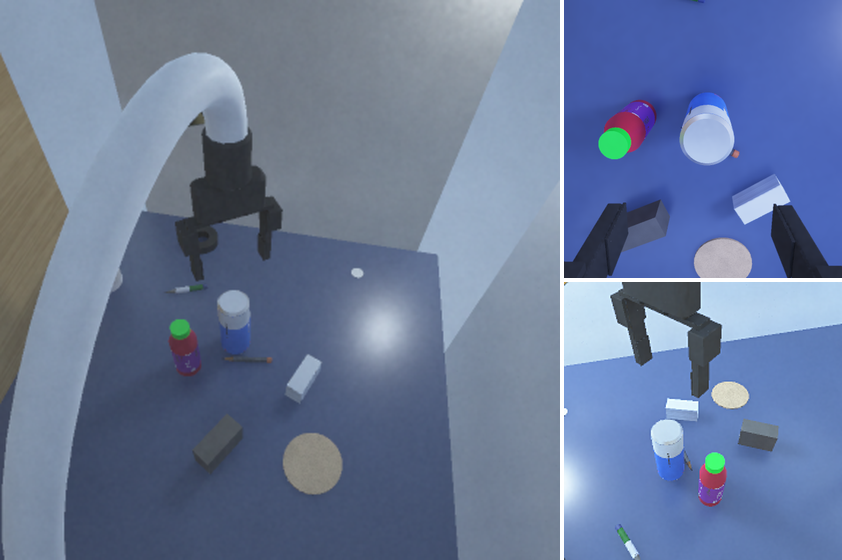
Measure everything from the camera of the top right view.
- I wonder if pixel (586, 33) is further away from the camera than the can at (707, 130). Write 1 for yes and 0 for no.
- 1
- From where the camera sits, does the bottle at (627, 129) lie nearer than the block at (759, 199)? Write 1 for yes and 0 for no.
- 1
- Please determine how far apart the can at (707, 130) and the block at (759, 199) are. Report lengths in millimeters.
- roughly 173 millimeters
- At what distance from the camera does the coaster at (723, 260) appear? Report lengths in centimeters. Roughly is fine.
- roughly 48 centimeters
